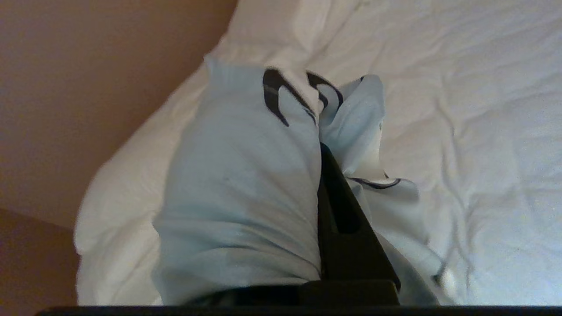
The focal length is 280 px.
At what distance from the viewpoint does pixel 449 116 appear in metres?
0.660

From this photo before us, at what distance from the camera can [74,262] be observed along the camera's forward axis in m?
2.054

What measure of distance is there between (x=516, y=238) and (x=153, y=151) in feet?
3.698

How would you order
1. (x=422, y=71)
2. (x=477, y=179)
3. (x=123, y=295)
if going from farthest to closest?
(x=123, y=295) → (x=422, y=71) → (x=477, y=179)

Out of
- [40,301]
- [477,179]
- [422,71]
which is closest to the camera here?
[477,179]

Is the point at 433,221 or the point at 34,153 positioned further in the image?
the point at 34,153

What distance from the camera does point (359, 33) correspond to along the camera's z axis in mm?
1049

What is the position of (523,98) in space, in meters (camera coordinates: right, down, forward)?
(0.505, -0.127, 0.580)

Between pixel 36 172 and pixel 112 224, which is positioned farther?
pixel 36 172

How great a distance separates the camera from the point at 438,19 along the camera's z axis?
0.850 meters

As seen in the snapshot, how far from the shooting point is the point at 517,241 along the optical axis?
18.19 inches

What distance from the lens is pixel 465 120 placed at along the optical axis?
630 mm

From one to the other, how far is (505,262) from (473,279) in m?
0.056

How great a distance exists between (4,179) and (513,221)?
263.9 centimetres

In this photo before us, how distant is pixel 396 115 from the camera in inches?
29.76

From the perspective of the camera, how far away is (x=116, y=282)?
104.1 centimetres

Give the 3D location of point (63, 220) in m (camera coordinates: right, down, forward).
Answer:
(-1.712, 0.483, 2.187)

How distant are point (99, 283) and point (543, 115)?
1445 mm

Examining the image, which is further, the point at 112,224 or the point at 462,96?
the point at 112,224

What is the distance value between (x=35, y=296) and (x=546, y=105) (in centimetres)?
250.7

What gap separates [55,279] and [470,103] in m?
2.479

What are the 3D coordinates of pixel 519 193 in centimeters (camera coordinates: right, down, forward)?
(42.4, 6.0, 49.6)

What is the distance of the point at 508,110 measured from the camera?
58.5 centimetres
